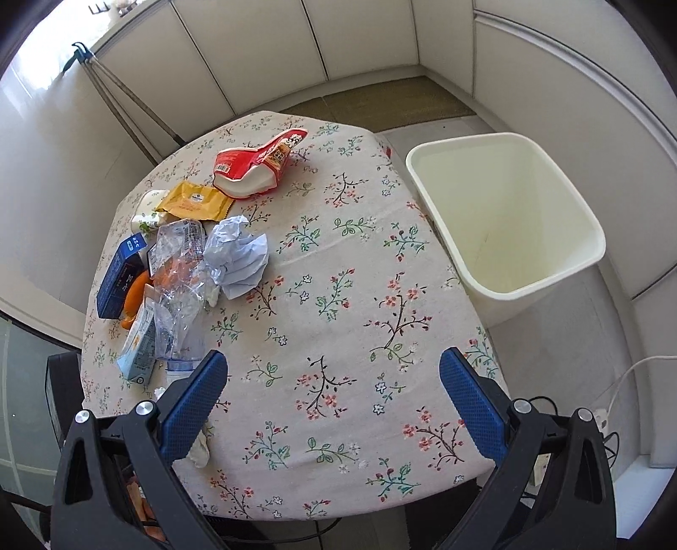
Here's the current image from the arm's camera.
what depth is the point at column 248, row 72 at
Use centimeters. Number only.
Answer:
71.7
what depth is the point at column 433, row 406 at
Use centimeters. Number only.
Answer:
18.1
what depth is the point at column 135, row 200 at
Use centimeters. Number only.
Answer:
44.5
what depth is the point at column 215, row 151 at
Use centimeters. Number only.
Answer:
41.3
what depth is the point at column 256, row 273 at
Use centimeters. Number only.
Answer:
25.7
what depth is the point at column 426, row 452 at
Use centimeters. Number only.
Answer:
16.6
